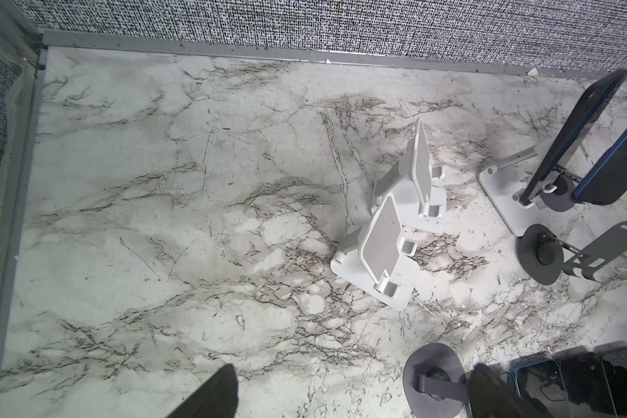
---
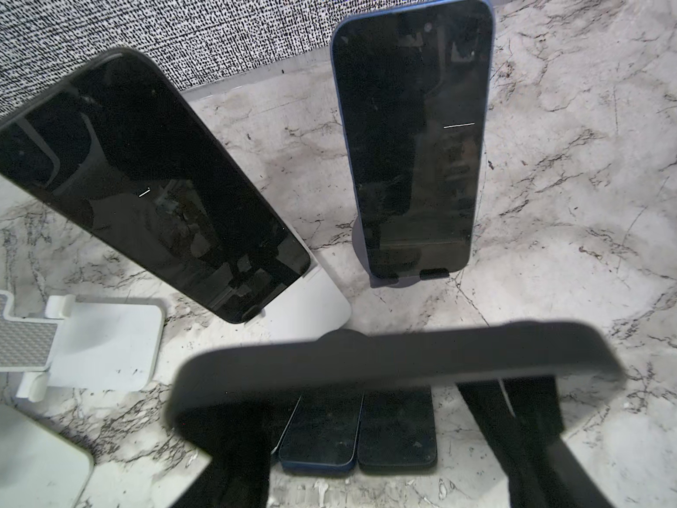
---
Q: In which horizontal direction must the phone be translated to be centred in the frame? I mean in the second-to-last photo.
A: left
